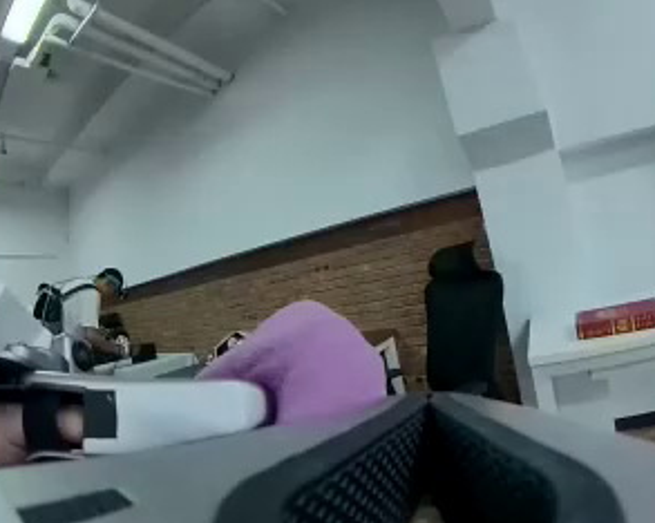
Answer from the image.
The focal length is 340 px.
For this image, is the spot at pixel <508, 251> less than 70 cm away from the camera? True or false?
false

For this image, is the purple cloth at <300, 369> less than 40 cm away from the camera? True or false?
true

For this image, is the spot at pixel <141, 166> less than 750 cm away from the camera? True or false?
true

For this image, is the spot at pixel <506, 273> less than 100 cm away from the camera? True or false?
false

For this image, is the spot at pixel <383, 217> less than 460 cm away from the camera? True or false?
true

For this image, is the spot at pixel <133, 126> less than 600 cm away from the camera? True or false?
true

